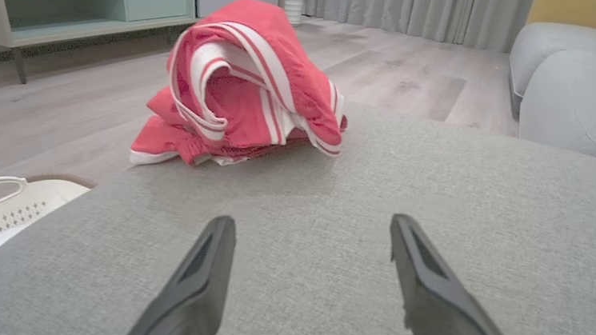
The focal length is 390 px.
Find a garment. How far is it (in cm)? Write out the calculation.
Location: (248, 100)
Endpoints: (238, 0), (238, 161)
Span in the image = 161 - 0 = 161 px
Actual span ≈ 13.4 cm
Depth = focal length · actual span / span in the image = 390 · 13.4 / 161 = 32.5 cm
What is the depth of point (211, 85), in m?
0.30
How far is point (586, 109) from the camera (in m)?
0.75
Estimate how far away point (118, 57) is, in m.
1.89
